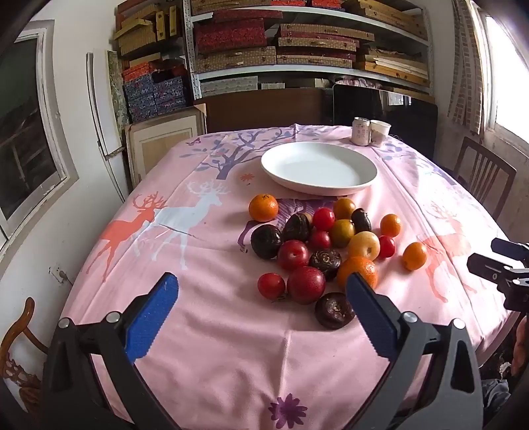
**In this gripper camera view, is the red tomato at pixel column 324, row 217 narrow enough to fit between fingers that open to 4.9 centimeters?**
Yes

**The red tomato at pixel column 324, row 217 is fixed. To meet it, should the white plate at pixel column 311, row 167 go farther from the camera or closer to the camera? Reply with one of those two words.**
Closer

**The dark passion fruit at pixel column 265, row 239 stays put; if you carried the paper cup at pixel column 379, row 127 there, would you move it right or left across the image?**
Left

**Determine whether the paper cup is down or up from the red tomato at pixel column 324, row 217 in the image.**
Up

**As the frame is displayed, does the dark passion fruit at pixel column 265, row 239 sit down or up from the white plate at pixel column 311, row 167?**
Down

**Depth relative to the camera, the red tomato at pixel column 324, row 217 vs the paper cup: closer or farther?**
Closer

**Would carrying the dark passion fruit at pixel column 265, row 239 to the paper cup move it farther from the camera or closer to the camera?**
Farther

